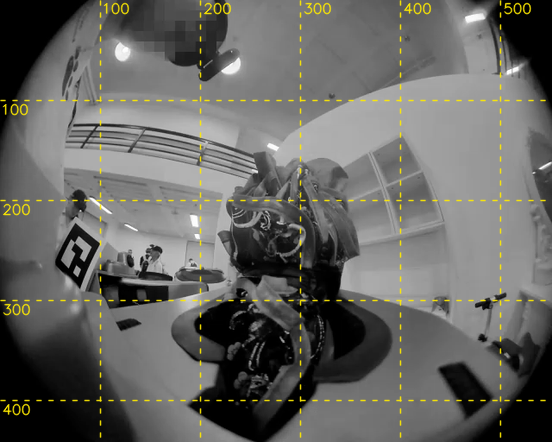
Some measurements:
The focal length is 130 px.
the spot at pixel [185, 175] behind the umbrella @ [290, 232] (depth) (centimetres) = 195
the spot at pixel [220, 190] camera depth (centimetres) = 231
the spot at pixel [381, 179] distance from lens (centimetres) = 77
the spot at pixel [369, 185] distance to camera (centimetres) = 103
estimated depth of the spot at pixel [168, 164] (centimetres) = 192
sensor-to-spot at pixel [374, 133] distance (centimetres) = 95
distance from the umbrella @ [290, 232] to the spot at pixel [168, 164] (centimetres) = 299
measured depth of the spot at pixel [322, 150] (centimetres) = 156
